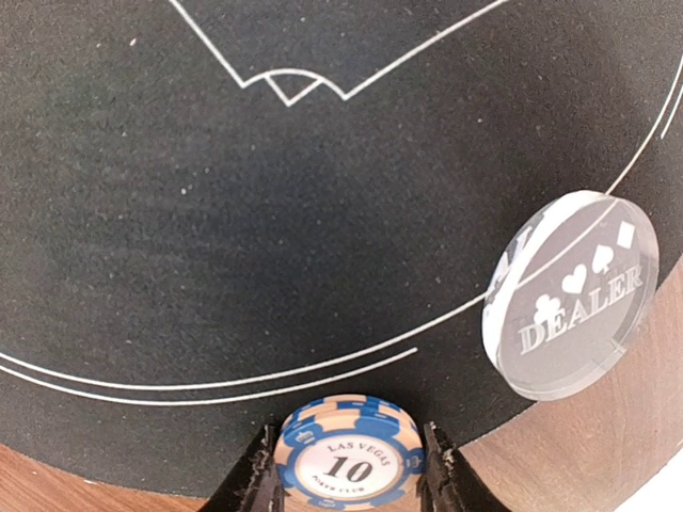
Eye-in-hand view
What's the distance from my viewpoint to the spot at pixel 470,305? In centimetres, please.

8.5cm

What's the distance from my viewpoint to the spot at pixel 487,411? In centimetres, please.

9.9cm

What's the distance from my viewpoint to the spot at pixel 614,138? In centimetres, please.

7.6cm

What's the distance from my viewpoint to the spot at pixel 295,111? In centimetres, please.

6.6cm

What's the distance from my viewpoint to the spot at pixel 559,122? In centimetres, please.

7.3cm

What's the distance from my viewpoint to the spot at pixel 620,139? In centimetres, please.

7.6cm

